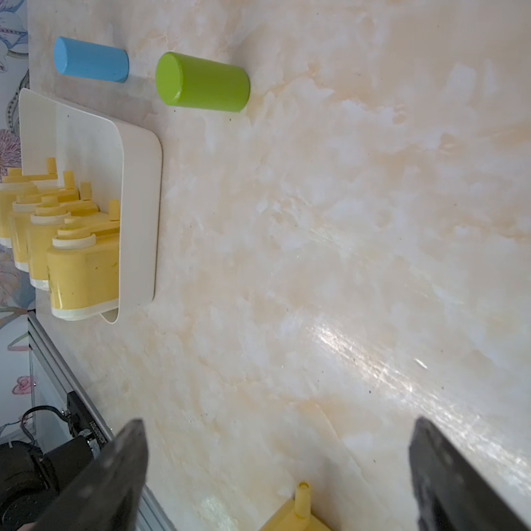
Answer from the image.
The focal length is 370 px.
> Depth estimate for the green cylinder at column 196, row 83, please.
A. 468 mm
B. 227 mm
B.
> Along whichever side is longest, how long is the green cylinder at column 196, row 83?
A. 62 mm
B. 98 mm
C. 24 mm
D. 39 mm
A.
